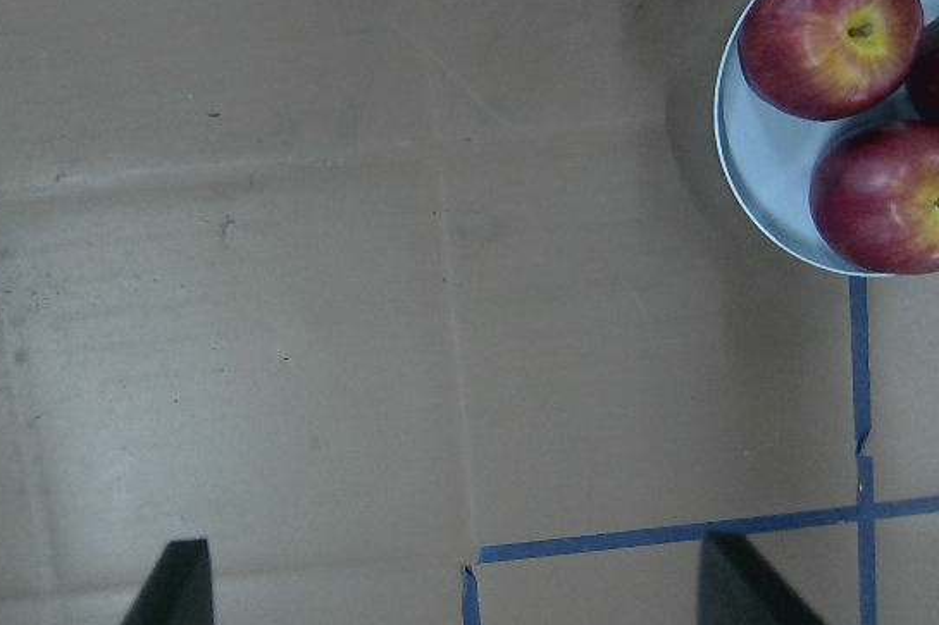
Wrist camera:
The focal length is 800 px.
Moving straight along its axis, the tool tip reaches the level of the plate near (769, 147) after 29cm.
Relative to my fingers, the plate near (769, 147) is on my right.
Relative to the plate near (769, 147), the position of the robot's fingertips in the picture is lower.
